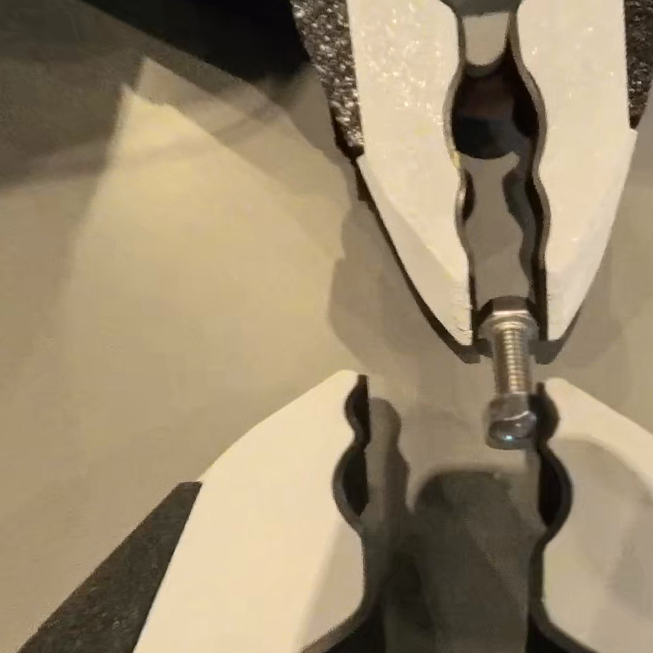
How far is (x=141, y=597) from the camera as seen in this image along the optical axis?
75 millimetres

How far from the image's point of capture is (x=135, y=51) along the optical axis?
0.856 ft

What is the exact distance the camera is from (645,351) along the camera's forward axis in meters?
0.177

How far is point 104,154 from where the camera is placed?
230mm

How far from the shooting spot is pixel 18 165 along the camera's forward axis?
0.741ft

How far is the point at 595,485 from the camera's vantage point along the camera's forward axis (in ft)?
0.266

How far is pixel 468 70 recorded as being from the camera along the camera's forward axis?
18.8cm

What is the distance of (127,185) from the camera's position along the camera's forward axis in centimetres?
22.1
